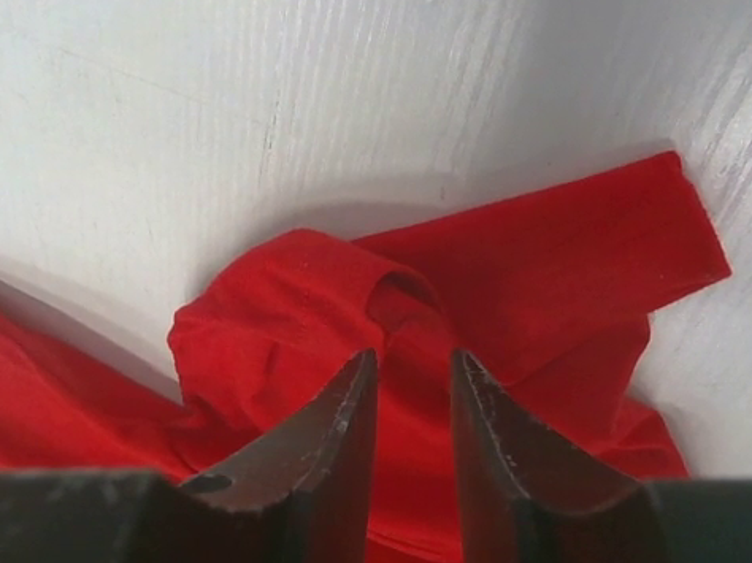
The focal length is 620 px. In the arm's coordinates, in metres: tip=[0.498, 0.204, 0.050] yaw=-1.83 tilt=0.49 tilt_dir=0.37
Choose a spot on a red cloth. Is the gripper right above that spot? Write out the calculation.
Red cloth: pixel (548, 279)
Spot straight below the gripper: (430, 332)
Error right in the picture ≈ 0.028 m
Error up in the picture ≈ 0.017 m
Picture right, in the arm's axes = (cos(yaw), sin(yaw)) = (cos(-1.83), sin(-1.83)) = (-0.256, -0.967)
Picture up, in the arm's axes = (-sin(yaw), cos(yaw)) = (0.967, -0.256)
Move = error right × picture right + error up × picture up = 0.028 × (-0.256, -0.967) + 0.017 × (0.967, -0.256) = (0.009, -0.031) m
New position = tip + move = (0.498, 0.204) + (0.009, -0.031) = (0.507, 0.173) m
Length of the move = √(0.009² + (-0.031)²) = 0.032 m
Lined up (within 0.02 m)? 0.032 ≥ 0.02, so no
